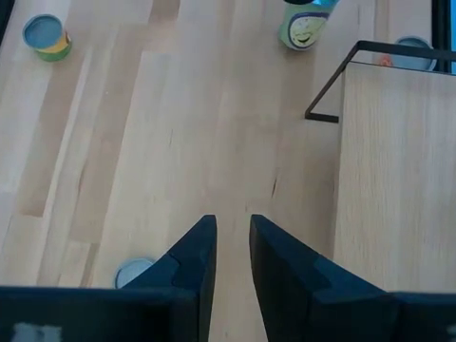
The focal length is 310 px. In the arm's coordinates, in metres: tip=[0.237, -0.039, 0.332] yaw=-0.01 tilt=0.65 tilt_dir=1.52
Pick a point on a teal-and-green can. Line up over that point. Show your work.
Teal-and-green can: at (304, 18)
Going straight down, the gripper lands at: (203, 258)
Error right in the image ≈ 0.139 m
Error up in the image ≈ 0.322 m
Image right, in the arm's axes = (cos(yaw), sin(yaw)) = (cos(-0.01), sin(-0.01)) = (1.000, -0.010)
Image up, in the arm's axes = (-sin(yaw), cos(yaw)) = (0.010, 1.000)
Move = error right × image right + error up × image up = 0.139 × (1.000, -0.010) + 0.322 × (0.010, 1.000) = (0.142, 0.321) m
New position = tip + move = (0.237, -0.039) + (0.142, 0.321) = (0.379, 0.282) m
Length of the move = √(0.142² + 0.321²) = 0.351 m
Lined up before the move (within 0.02 m)? 0.351 ≥ 0.02, so no
